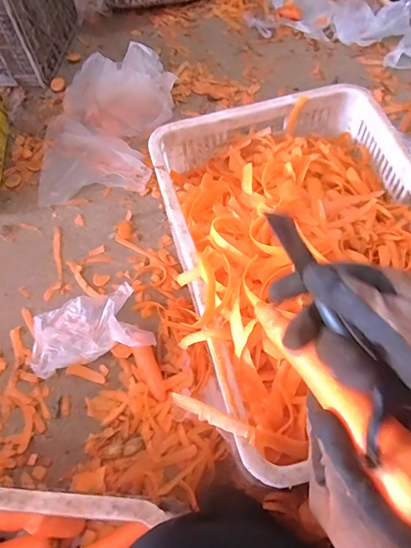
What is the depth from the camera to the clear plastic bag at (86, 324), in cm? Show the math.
Edges: (32, 370), (153, 333)
Physical size across the view ≈ 23.1 cm
Size in pixels = √((153 − 32)² + (370 − 333)²) = 127 px
Focal length ≈ 410 px
Depth = focal length × physical size / size in pixels = 410 × 23.1 / 127 = 74.6 cm
